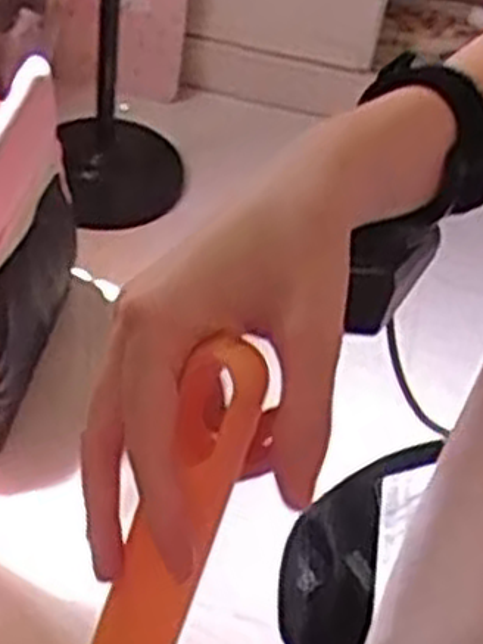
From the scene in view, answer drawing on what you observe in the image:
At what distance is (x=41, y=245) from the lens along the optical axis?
5.316 feet

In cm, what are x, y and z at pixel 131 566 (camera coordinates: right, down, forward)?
(-3.8, 8.3, 35.9)

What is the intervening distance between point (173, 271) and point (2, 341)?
119.1 centimetres

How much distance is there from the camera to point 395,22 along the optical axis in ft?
7.186

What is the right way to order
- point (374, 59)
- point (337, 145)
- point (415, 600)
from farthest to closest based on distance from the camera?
point (374, 59) > point (415, 600) > point (337, 145)

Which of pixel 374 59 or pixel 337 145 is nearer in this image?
pixel 337 145

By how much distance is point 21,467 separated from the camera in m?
1.623

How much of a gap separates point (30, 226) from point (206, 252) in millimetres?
1228

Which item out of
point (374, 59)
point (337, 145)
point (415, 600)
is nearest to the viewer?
point (337, 145)

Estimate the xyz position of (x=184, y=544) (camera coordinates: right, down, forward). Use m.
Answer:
(-0.018, 0.070, 0.333)

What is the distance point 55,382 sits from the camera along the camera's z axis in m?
1.750

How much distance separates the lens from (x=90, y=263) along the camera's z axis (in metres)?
1.916

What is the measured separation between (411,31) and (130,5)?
2.005 feet

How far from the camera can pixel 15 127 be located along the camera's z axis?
1438mm

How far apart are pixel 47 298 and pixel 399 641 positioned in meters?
1.286

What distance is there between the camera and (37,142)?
4.910ft

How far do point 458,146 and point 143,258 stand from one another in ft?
5.407

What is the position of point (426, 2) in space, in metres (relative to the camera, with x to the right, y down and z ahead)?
(0.373, -0.652, 2.176)

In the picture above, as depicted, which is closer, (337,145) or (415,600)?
(337,145)

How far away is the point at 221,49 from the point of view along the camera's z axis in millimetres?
2160

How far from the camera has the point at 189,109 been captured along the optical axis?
7.223 ft

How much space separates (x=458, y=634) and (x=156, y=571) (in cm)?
16.3

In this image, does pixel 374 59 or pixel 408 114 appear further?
pixel 374 59
